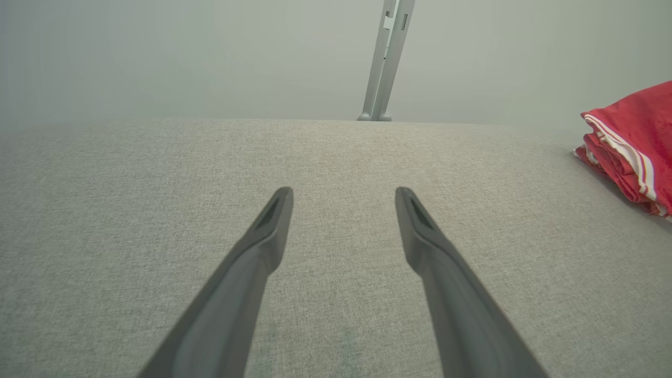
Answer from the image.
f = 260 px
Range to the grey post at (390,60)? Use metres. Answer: 0.674
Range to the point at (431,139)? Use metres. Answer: 0.386
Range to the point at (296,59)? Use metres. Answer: 0.616
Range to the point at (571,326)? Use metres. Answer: 0.180
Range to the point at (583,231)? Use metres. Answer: 0.259
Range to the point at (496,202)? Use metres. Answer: 0.274
